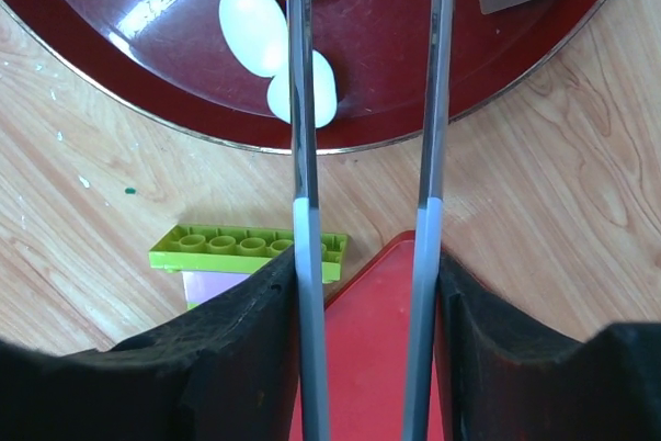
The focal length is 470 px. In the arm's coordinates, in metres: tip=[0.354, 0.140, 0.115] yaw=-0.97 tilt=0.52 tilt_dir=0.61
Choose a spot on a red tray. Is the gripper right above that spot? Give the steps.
Red tray: pixel (113, 0)
Spot straight below the gripper: (379, 167)
Error right in the picture: about -0.119 m
Error up in the picture: about 0.081 m
Picture right, in the arm's axes = (cos(yaw), sin(yaw)) = (cos(-0.97), sin(-0.97)) = (0.565, -0.825)
Picture up, in the arm's axes = (-sin(yaw), cos(yaw)) = (0.825, 0.565)
Move = error right * picture right + error up * picture up = -0.119 * (0.565, -0.825) + 0.081 * (0.825, 0.565) = (0.000, 0.144) m
Target = tip + move = (0.354, 0.140) + (0.000, 0.144) = (0.354, 0.284) m
Distance to move = sqrt(0.000^2 + 0.144^2) = 0.144 m
Lined up (within 0.02 m)? 0.144 >= 0.02, so no
